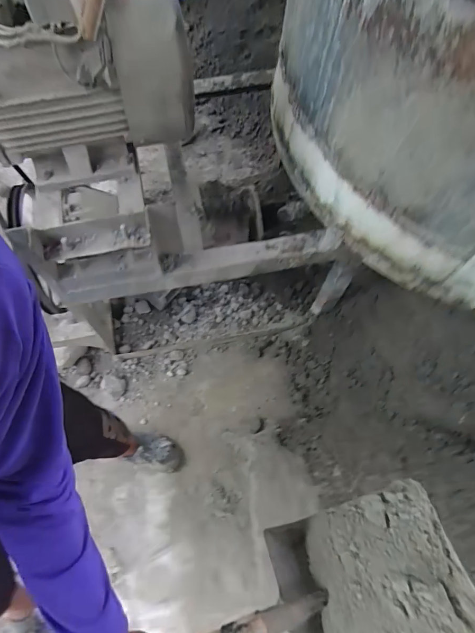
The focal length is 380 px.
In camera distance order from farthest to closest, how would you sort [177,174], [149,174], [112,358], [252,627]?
[149,174], [112,358], [177,174], [252,627]

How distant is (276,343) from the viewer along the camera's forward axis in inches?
57.94

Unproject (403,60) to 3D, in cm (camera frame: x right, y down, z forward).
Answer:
(26.3, -41.1, 66.2)

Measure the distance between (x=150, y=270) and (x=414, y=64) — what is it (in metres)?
0.624

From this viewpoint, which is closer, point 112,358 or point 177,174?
point 177,174

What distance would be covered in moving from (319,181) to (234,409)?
0.806 m

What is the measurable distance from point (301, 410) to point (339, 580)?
0.752 meters

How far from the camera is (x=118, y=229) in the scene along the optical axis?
2.611ft

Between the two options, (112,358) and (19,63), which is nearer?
(19,63)

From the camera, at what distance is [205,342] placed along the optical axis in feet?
4.641

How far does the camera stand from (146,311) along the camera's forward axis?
1.500m

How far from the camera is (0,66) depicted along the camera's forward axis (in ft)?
2.101

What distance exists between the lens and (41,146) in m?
0.757

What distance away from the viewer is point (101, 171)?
818 millimetres

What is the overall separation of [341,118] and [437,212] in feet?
0.913

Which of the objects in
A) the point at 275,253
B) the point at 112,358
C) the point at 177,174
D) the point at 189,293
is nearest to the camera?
the point at 275,253

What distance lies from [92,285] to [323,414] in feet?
2.794

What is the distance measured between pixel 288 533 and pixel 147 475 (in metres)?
0.775

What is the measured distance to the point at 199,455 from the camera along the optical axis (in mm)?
1261

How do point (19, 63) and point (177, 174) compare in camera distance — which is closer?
point (19, 63)

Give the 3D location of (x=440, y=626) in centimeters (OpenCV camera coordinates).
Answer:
(27.2, 42.2, 50.4)

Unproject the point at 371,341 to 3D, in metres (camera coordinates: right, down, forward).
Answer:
(0.447, 0.092, 1.313)

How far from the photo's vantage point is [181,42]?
78.5 centimetres
